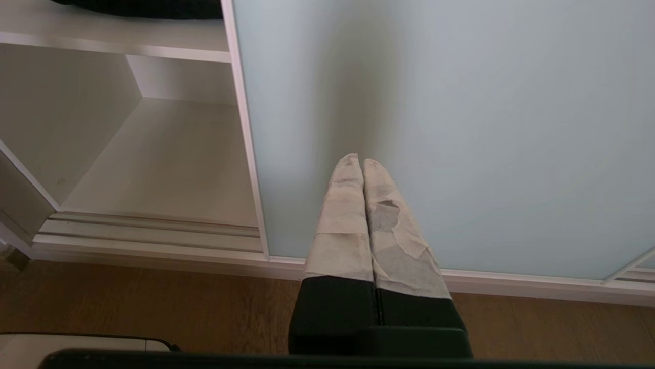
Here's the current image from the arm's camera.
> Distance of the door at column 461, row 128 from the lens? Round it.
The door at column 461, row 128 sits about 49 cm away.
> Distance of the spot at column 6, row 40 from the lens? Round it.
The spot at column 6, row 40 sits about 51 cm away.
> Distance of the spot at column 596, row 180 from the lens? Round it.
The spot at column 596, row 180 sits about 55 cm away.
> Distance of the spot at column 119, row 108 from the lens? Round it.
The spot at column 119, row 108 sits about 107 cm away.
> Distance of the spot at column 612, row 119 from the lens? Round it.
The spot at column 612, row 119 sits about 46 cm away.
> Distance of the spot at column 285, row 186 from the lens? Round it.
The spot at column 285, row 186 sits about 61 cm away.
